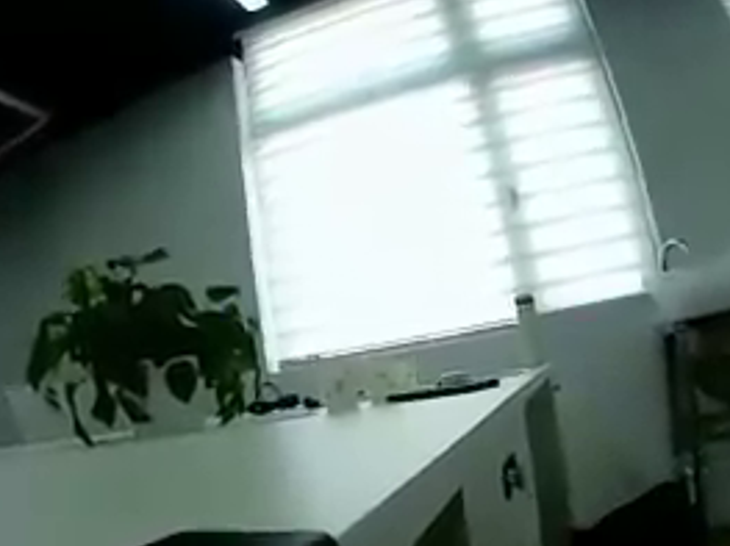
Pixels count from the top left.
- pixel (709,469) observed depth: 1.58 meters
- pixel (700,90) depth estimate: 2.10 meters
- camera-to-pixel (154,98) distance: 3.22 meters
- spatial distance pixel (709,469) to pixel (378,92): 2.14 meters
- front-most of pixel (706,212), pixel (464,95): pixel (706,212)
